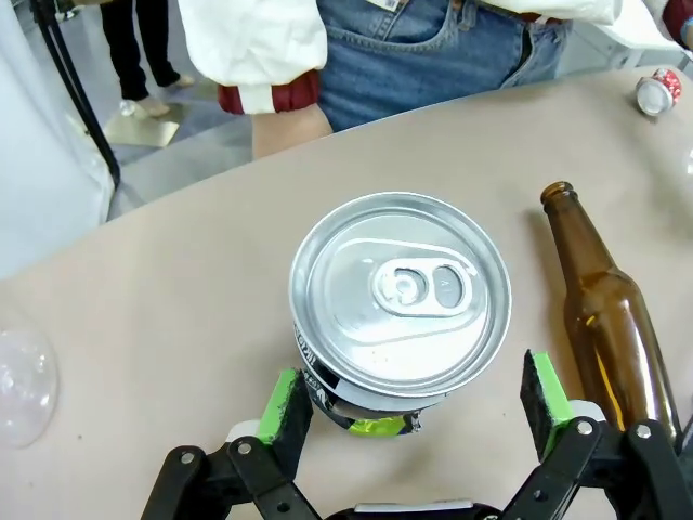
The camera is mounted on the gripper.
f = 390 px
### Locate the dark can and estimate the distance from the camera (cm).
(401, 309), 8.8cm

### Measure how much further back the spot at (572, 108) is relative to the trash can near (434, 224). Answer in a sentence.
I can't find the trash can in this picture.

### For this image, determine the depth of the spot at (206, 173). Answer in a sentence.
The spot at (206, 173) lies at roughly 139.2cm from the camera.

